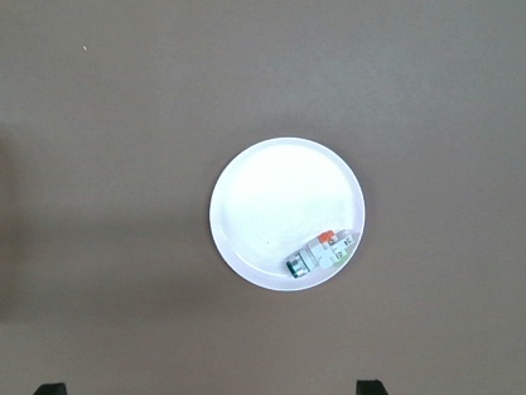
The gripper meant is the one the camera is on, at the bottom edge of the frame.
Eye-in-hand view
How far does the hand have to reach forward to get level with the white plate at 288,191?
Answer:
The white plate at 288,191: 433 mm.
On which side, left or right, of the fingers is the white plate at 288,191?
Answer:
Right, that's it.
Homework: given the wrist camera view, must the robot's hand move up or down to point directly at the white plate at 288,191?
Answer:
Up from the camera's view.
